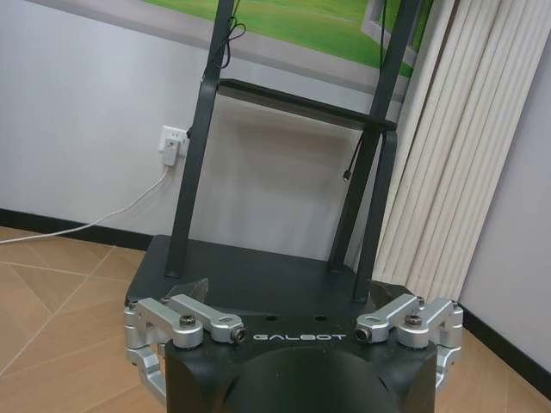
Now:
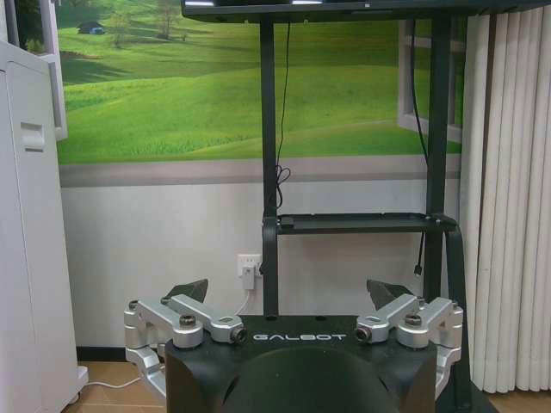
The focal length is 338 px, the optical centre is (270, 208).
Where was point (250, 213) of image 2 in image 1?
[187, 82]
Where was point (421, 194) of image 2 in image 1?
[365, 107]
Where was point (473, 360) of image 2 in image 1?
[374, 270]
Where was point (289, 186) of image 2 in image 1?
[235, 61]
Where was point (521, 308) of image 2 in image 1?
[424, 230]
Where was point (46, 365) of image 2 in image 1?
out of view
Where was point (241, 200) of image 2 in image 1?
[180, 63]
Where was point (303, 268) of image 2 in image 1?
[232, 156]
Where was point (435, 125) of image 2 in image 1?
[398, 30]
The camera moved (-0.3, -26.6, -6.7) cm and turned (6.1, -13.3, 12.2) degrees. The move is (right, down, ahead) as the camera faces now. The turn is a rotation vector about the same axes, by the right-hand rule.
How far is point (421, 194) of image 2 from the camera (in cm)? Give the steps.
In image 1: (365, 107)
Lens distortion: small
With the camera's turn undone = (365, 107) rotated by (-6.1, 13.3, -12.2) degrees = (430, 111)
Parallax in y = 111 - 194 = -83 px
Pixels from centre = 111 - 208 = -97 px
Depth = (focal length · move down - pixels from centre · move ahead) / parallax = (338 · (-26.6) - (-97) · (-6.7)) / (-83) = (-8990.8 - 649.9) / (-83) = -9640.7 / (-83) = 116.2 cm
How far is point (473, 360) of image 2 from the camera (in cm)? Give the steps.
In image 1: (374, 270)
Lens distortion: small
With the camera's turn undone = (374, 270) rotated by (-6.1, 13.3, -12.2) degrees = (489, 281)
Parallax in y = 281 - 360 = -79 px
Pixels from centre = 281 - 208 = 73 px
Depth = (focal length · move down - pixels from centre · move ahead) / parallax = (338 · (-26.6) - 73 · (-6.7)) / (-79) = (-8990.8 - (-489.1)) / (-79) = -8501.7 / (-79) = 107.6 cm
